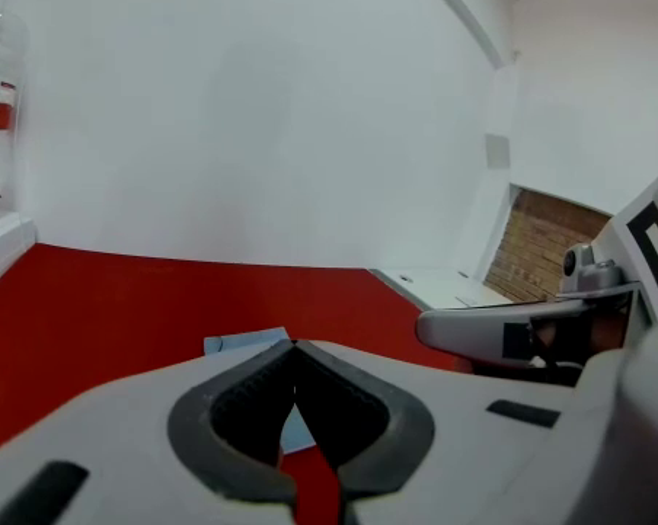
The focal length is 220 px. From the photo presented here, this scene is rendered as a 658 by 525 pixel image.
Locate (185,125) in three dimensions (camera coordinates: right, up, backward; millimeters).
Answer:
(-340, 330, -397)

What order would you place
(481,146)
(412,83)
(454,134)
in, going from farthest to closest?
(481,146) > (454,134) > (412,83)

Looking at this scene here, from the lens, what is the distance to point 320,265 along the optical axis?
2.721ft

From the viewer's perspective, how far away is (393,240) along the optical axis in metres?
1.00

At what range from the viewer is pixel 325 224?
2.477ft

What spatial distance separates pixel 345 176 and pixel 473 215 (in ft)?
3.68

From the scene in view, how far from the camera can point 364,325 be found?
58.0 centimetres

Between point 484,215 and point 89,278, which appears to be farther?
point 484,215

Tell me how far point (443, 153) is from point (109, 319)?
4.291 ft

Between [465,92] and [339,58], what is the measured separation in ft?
2.60

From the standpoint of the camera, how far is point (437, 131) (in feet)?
2.82

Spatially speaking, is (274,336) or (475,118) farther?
(475,118)

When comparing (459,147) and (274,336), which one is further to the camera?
(459,147)

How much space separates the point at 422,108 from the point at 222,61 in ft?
2.55

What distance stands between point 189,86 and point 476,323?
0.65 metres

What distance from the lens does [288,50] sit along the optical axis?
42.9cm

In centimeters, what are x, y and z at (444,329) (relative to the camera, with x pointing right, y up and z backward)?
(7.2, -4.2, -13.2)

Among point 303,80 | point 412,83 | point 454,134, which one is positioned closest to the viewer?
point 303,80

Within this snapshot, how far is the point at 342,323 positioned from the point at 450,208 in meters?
0.99

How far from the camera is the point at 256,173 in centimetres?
55.2

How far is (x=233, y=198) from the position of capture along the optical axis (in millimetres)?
548

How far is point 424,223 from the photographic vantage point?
1069mm

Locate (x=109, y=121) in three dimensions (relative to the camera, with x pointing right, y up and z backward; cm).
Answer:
(-49.7, 31.9, -28.9)
